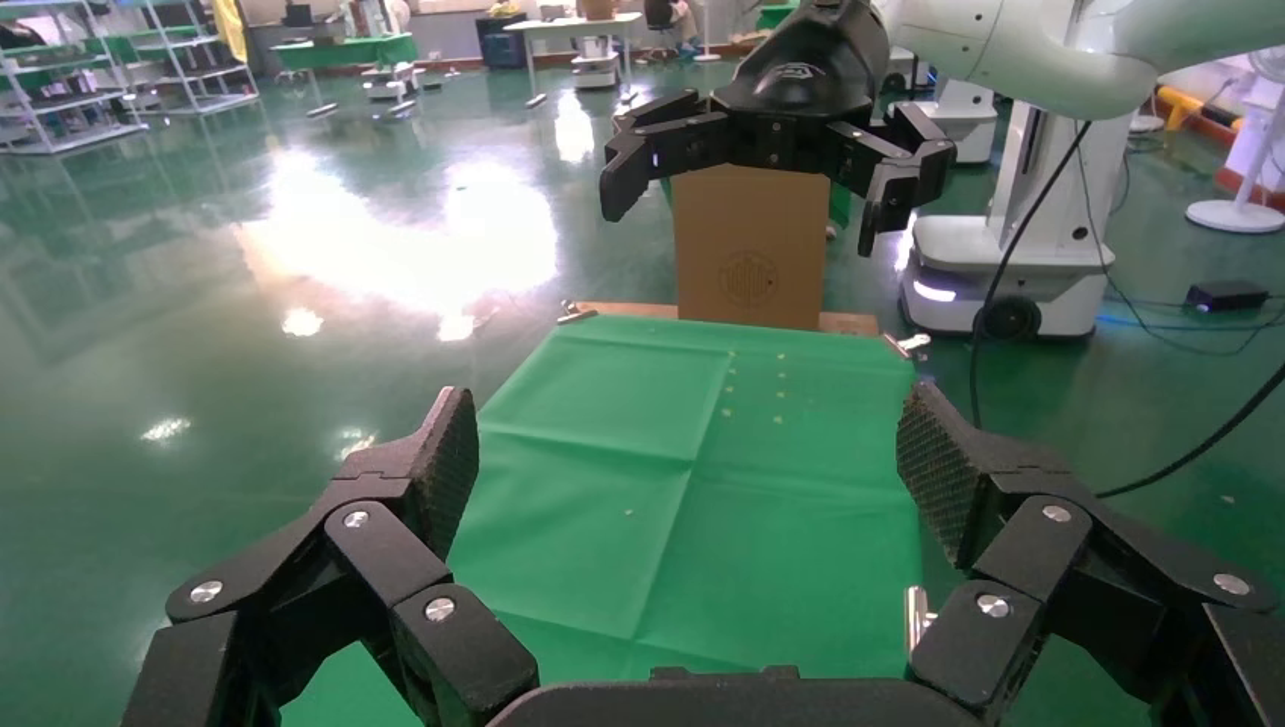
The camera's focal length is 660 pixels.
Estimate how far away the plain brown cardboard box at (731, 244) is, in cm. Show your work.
True size ≈ 37.6 cm
Edge pixels: (677, 241), (825, 251)
Size in pixels = √((825 - 677)² + (251 - 241)²) = 148 px
Depth = focal length × true size / size in pixels = 660 × 37.6 / 148 = 167.7 cm
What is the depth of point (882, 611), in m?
0.65
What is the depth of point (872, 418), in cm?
90.6
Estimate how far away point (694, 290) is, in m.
1.78
